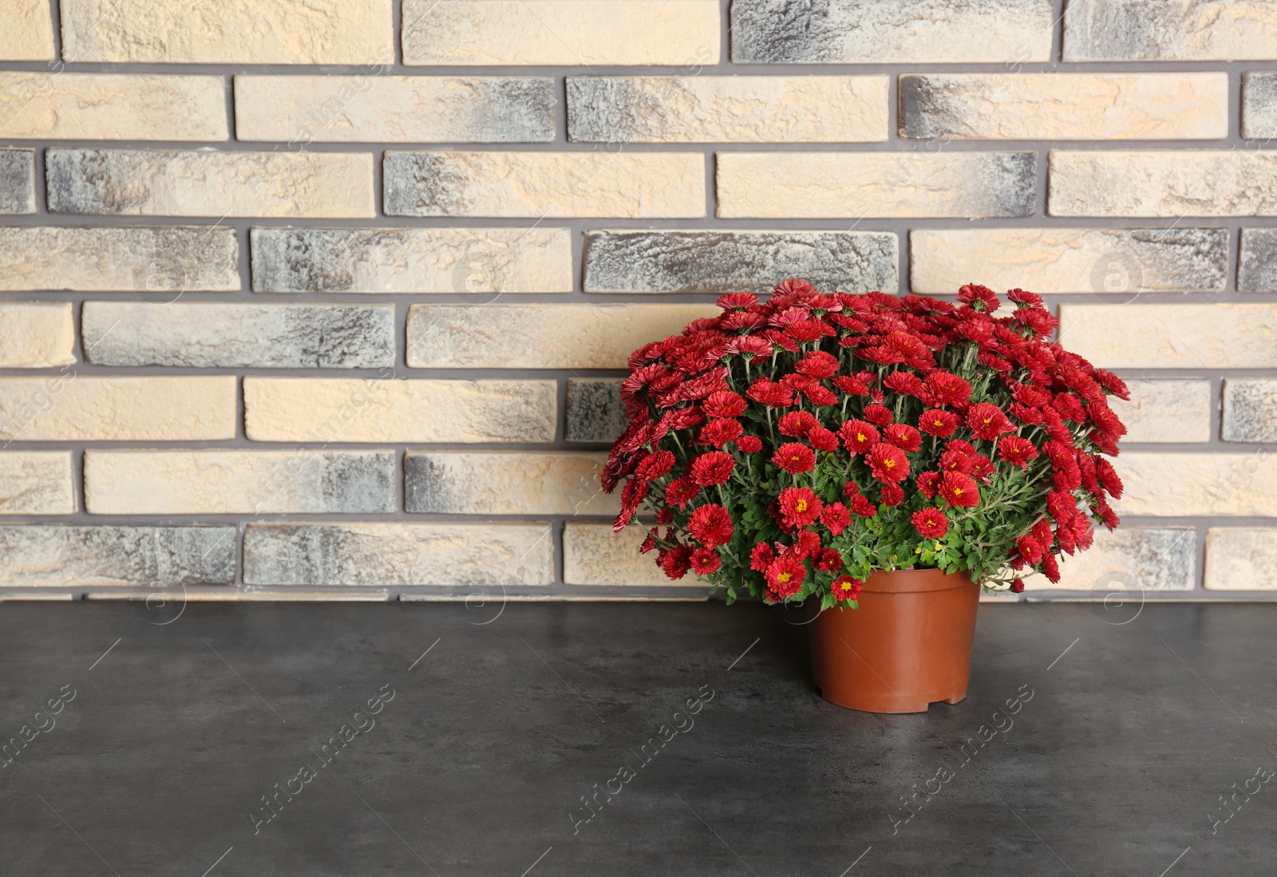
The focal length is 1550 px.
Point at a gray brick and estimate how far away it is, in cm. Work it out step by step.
Pixel: (412, 259)
Opposite edges: (253, 259), (570, 259)
Span in the image = 570 − 253 = 317 px
Real span ≈ 23.1 cm
Distance = focal length × real span ÷ span in the image = 1550 × 23.1 ÷ 317 = 112.9 cm
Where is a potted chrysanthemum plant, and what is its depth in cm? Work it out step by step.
Pixel: (867, 468)
Opposite edges: (614, 449), (1120, 484)
Span in the image = √((1120 − 614)² + (484 − 449)²) = 507 px
Real span ≈ 30.4 cm
Distance = focal length × real span ÷ span in the image = 1550 × 30.4 ÷ 507 = 92.9 cm
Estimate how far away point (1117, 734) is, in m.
0.928
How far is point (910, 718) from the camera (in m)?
0.951
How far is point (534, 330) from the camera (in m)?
1.136
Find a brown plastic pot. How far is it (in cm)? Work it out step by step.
Pixel: (898, 642)
Opposite edges: (816, 685), (978, 600)
Span in the image = √((978 − 816)² + (685 − 600)²) = 183 px
Real span ≈ 11.2 cm
Distance = focal length × real span ÷ span in the image = 1550 × 11.2 ÷ 183 = 94.9 cm
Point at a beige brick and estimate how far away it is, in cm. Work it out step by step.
Pixel: (1064, 106)
Opposite edges: (900, 106), (1227, 106)
Span in the image = 1227 − 900 = 327 px
Real span ≈ 23.2 cm
Distance = focal length × real span ÷ span in the image = 1550 × 23.2 ÷ 327 = 110.0 cm
